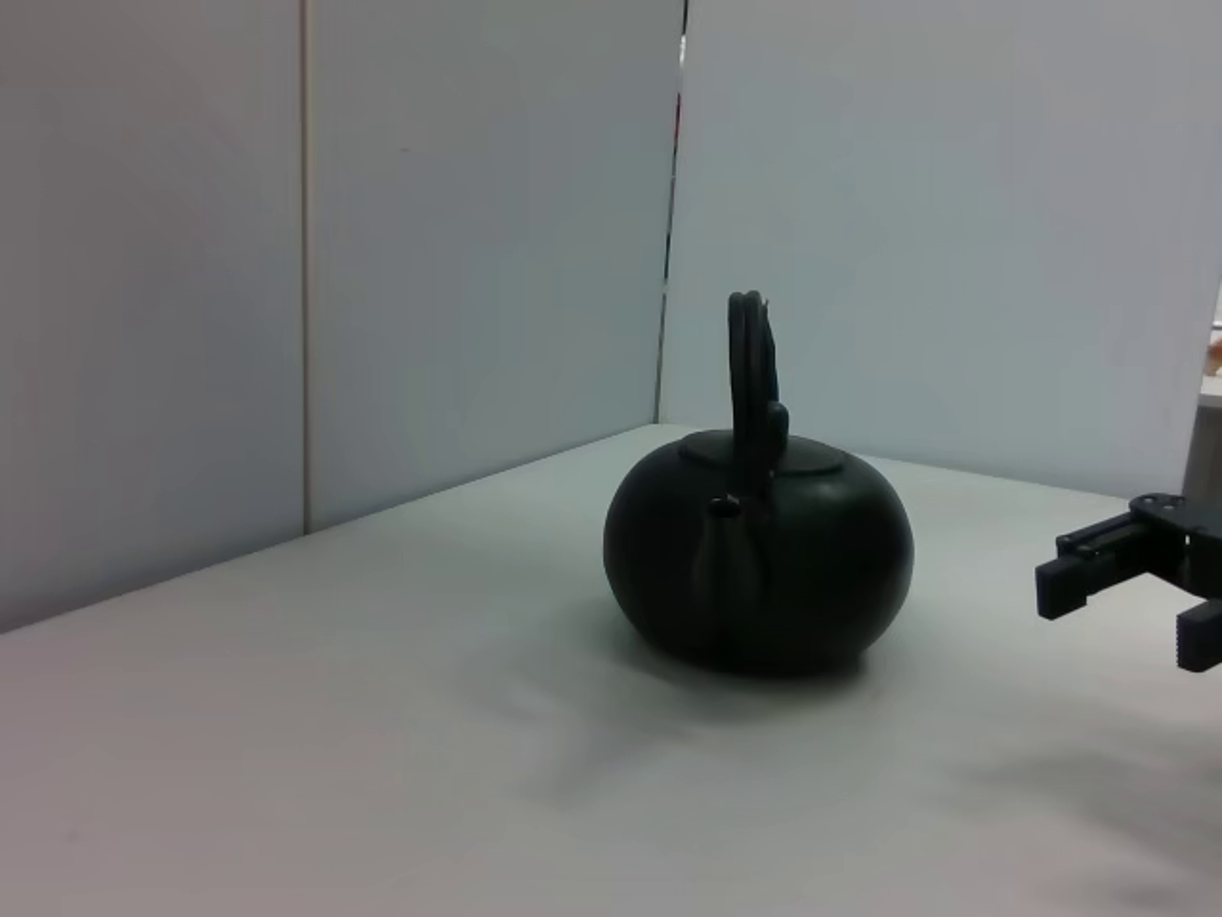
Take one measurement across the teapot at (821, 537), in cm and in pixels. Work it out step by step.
True span ≈ 11.8 cm
Endpoints: (665, 445), (908, 588)
Apparent span = √((908 − 665)² + (588 − 445)²) = 282 px
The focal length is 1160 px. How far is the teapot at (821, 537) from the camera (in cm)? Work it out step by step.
Depth = focal length × true span / apparent span = 1160 × 11.8 / 282 = 48.5 cm
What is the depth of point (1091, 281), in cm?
79.5
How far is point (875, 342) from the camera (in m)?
0.876
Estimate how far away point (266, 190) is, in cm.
57.6
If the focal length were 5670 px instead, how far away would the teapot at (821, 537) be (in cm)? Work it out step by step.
Depth = focal length × true span / apparent span = 5670 × 11.8 / 282 = 237.3 cm
